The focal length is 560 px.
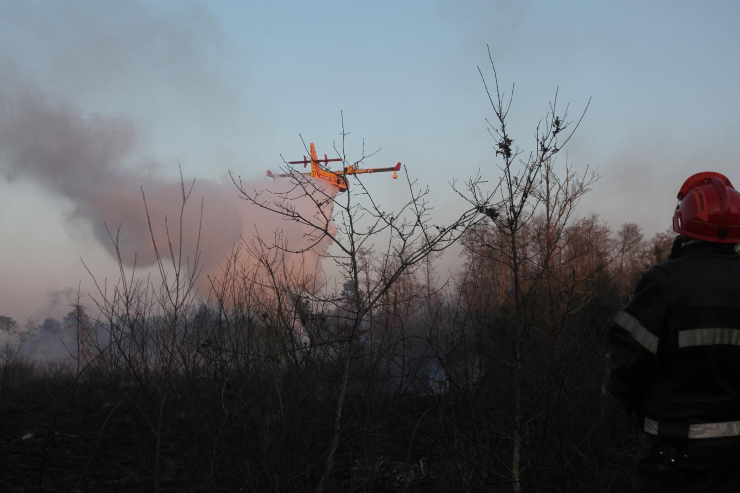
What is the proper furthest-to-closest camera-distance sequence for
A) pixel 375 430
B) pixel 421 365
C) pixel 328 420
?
pixel 421 365, pixel 328 420, pixel 375 430

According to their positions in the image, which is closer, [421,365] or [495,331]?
[495,331]

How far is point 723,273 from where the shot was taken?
8.45 ft

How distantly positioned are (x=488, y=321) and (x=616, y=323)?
3239mm

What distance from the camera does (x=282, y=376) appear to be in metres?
5.16

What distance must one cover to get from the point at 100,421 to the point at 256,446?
23.8 feet

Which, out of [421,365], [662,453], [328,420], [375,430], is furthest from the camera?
[421,365]

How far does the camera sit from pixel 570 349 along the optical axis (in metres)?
4.60

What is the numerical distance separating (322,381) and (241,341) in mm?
1352

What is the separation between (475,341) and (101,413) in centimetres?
823

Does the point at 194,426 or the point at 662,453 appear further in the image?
the point at 194,426

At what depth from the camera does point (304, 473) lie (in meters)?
4.31

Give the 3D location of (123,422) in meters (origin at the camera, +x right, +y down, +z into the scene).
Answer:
(-4.06, 2.91, 9.15)

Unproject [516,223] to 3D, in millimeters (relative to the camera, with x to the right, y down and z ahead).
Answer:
(1231, -196, 4656)

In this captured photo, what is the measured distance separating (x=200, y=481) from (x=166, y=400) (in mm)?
1081

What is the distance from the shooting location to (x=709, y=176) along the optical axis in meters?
2.94

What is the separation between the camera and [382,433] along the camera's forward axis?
21.0 feet

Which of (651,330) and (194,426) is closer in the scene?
(651,330)

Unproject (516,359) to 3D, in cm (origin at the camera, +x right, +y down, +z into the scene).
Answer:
(117, 91, 445)

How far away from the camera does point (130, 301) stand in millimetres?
5824

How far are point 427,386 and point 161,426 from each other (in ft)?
9.67

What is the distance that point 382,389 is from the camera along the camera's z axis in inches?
229

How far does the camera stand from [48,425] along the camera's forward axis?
1030 cm
